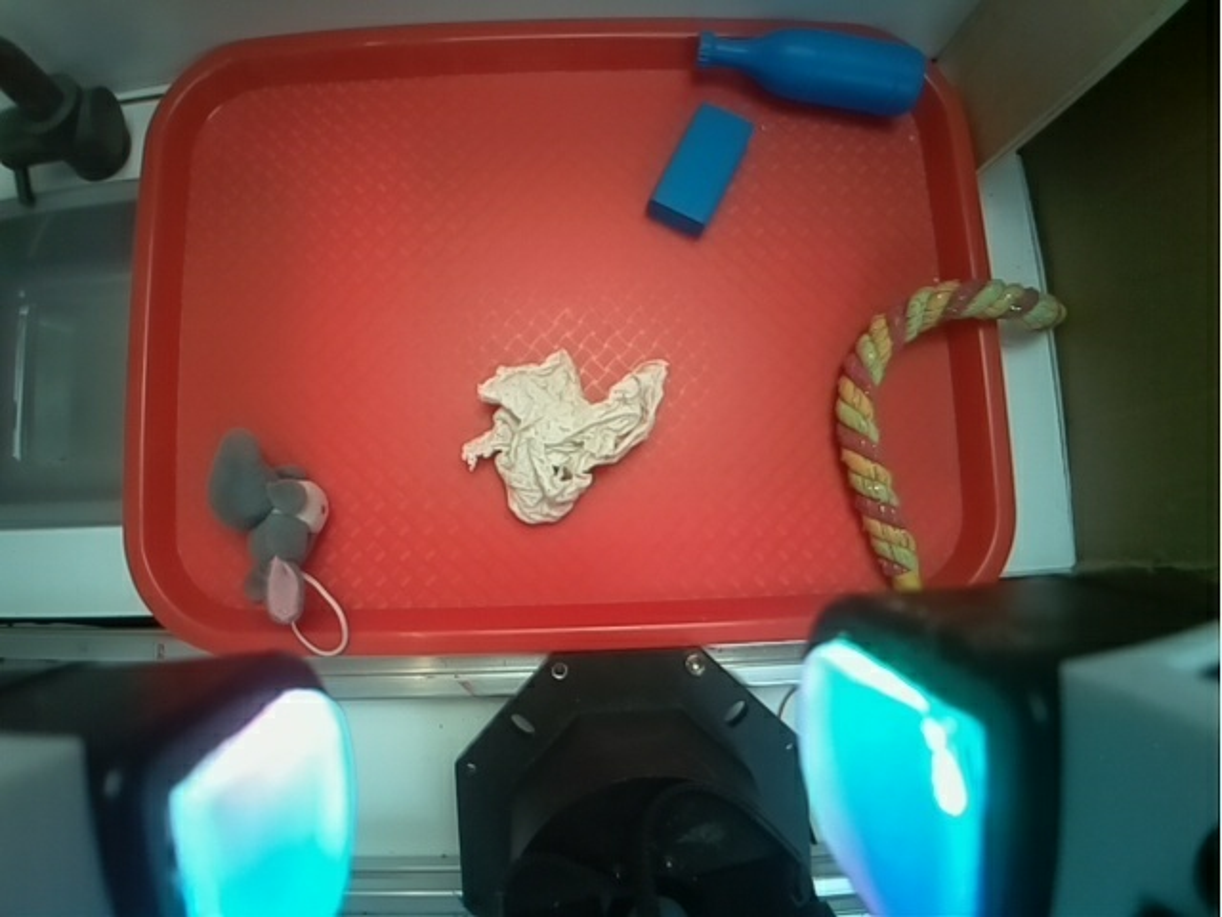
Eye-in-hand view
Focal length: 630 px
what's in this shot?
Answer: A red tray seen from above holding a blue bottle, a blue block, a crumpled off-white cloth, a grey plush toy and a twisted multicoloured rope-like piece, with gripper parts along the bottom edge.
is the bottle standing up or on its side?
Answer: It's lying on its side.
Determine the length of the blue block at (701,169).
Answer: 65 millimetres
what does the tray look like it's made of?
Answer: It looks like plastic.
